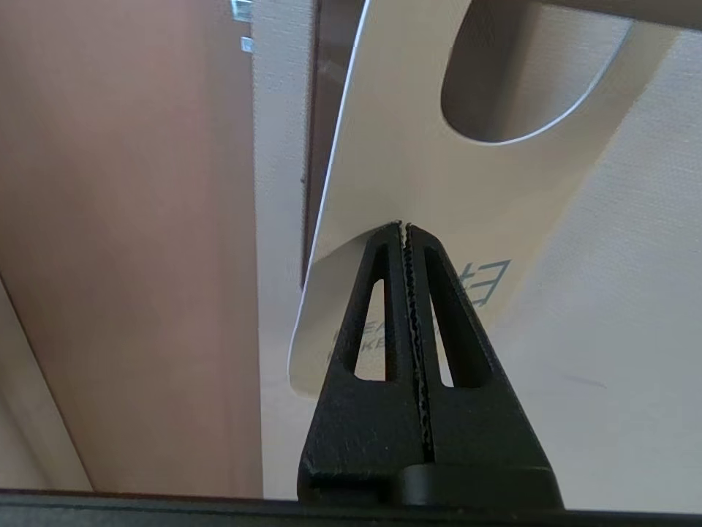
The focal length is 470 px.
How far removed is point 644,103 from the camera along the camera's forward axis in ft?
0.524

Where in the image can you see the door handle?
[691,17]

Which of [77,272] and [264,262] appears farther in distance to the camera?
[77,272]

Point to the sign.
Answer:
(414,160)

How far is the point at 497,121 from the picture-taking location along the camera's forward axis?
0.580ft

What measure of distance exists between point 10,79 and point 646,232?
16.15 inches

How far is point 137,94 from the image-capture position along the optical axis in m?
0.297

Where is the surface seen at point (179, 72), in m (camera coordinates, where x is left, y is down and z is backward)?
(0.100, -0.112, -0.276)

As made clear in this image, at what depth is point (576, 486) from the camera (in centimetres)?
26.0

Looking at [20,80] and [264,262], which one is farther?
[20,80]

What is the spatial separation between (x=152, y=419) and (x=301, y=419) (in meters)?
0.254

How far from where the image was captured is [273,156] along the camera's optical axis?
224 millimetres

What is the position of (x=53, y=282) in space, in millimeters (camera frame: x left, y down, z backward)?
(282, 18, -447)

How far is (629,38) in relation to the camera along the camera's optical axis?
0.144 m

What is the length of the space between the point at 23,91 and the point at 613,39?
1.233ft

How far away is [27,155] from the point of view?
1.219 feet

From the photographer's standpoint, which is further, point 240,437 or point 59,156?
point 240,437

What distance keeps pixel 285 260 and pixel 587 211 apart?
5.84 inches

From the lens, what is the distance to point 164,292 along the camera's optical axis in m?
0.384
